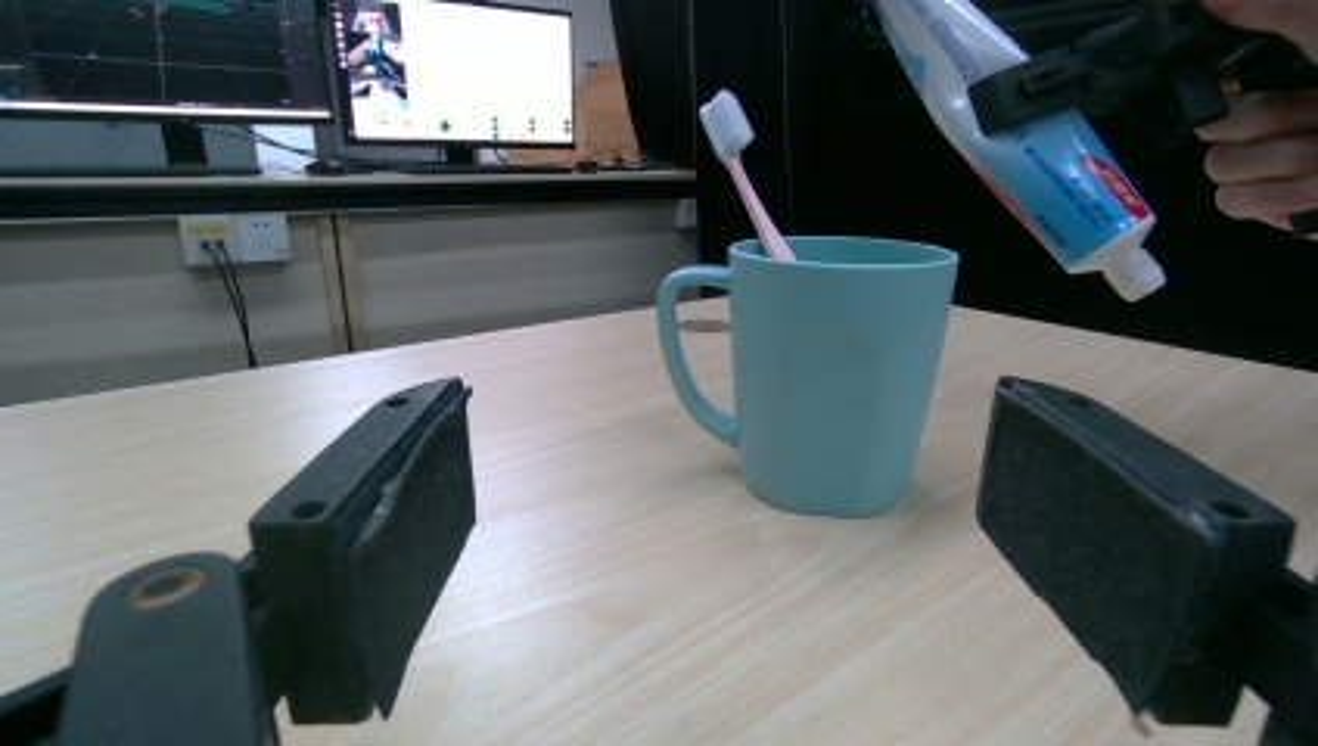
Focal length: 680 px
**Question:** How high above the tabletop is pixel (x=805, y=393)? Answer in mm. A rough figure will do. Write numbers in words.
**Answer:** Fifty-three millimetres.

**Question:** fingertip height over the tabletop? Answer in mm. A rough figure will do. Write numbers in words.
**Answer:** Ninety-four millimetres.

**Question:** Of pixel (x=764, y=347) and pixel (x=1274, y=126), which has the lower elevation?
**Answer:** Pixel (x=764, y=347).

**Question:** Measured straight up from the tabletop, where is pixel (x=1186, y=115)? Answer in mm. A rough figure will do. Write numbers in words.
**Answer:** One hundred fifty-two millimetres.

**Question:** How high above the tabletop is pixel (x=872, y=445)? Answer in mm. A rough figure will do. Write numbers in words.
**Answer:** Thirty-three millimetres.

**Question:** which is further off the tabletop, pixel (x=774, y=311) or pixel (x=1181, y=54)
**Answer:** Pixel (x=1181, y=54).

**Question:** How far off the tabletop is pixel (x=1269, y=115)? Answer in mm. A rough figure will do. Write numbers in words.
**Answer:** One hundred fifty-two millimetres.

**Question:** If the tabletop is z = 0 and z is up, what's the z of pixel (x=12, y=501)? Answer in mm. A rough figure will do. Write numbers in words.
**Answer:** Zero millimetres.

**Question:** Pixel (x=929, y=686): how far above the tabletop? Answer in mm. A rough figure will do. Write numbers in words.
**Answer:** Zero millimetres.

